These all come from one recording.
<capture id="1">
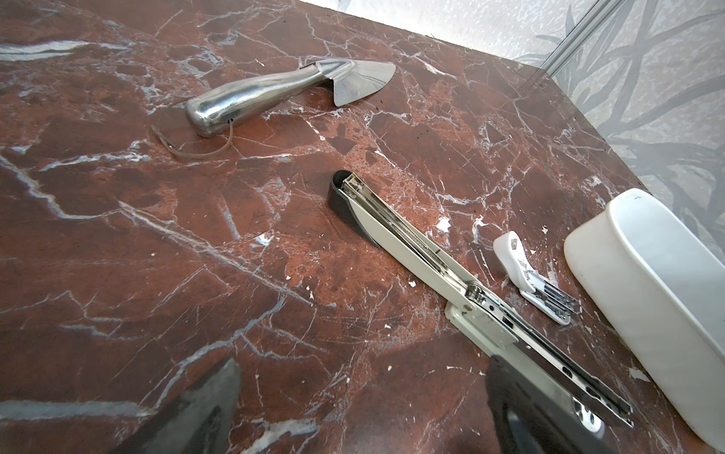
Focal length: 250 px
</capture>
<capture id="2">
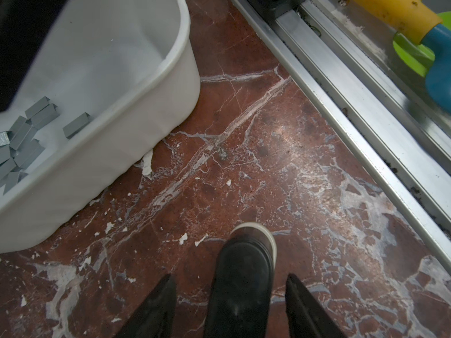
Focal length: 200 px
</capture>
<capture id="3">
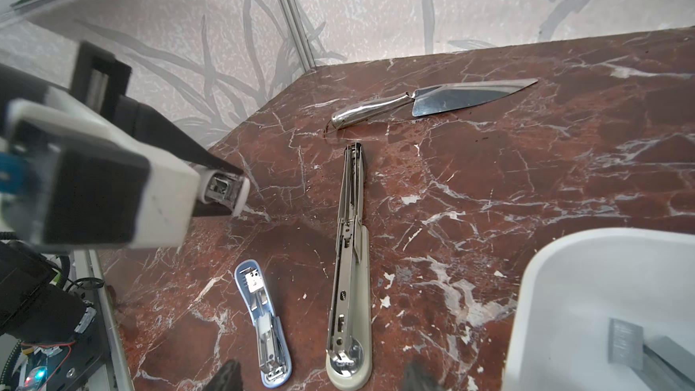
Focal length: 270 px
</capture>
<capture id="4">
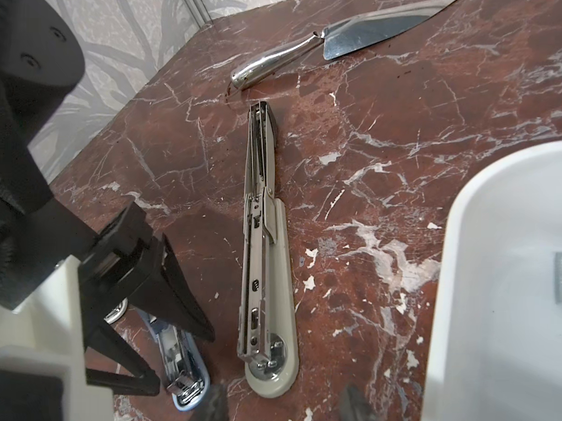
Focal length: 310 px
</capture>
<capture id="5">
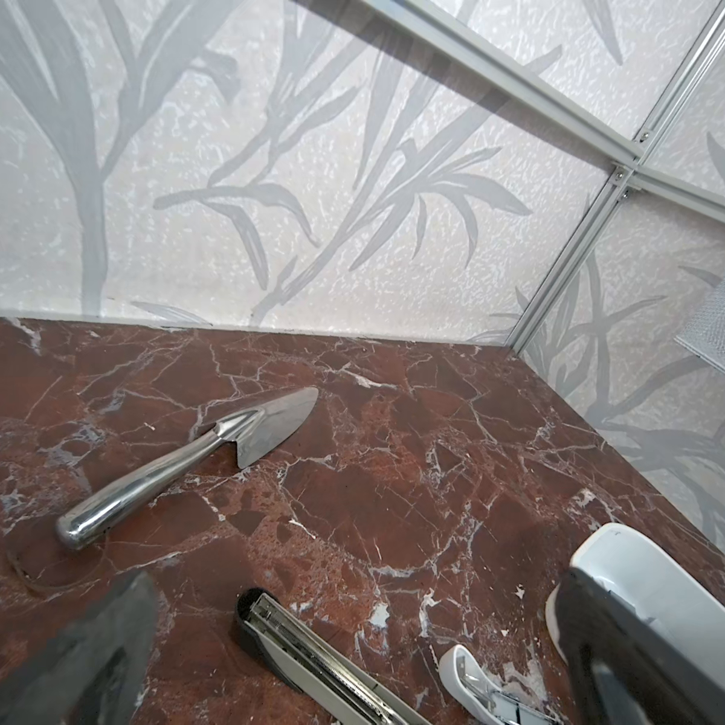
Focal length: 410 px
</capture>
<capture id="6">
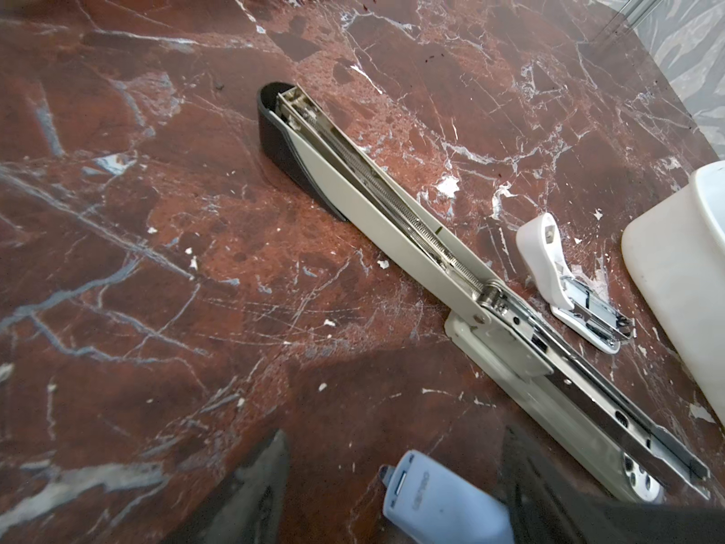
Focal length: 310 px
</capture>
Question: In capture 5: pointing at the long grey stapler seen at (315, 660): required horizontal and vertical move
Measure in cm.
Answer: In its own frame, the gripper should go toward the long grey stapler seen at (315, 660) by 2.3 cm to the left and 19.1 cm down.

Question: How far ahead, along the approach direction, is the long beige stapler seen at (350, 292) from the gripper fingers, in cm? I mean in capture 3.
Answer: The long beige stapler seen at (350, 292) lies ahead of the gripper tips, along the gripper axis, by 11.7 cm.

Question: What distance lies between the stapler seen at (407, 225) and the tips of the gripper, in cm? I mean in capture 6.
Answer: The separation between the fingertips and the stapler seen at (407, 225) measures 8.9 cm.

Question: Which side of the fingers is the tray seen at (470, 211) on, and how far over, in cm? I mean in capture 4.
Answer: Seen from the wrist camera, the tray seen at (470, 211) is offset from the fingertips by 9.1 cm to the right.

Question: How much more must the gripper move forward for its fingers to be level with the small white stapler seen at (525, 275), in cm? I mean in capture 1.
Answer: Along the gripper's pointing direction, the small white stapler seen at (525, 275) lies ahead of the fingertips by 13.1 cm.

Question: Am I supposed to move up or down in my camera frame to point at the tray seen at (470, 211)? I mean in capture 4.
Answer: Seen from the hand camera, aiming at the tray seen at (470, 211) calls for a shift up.

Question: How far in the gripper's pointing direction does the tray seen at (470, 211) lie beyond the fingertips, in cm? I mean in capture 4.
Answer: Along the tool axis, the tray seen at (470, 211) sits beyond the tool tip by 6.9 cm.

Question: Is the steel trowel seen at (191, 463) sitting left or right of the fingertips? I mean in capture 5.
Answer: Relative to the gripper, the steel trowel seen at (191, 463) is on the left.

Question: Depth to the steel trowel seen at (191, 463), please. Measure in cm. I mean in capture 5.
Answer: The steel trowel seen at (191, 463) appears at a camera distance of 34.1 cm.

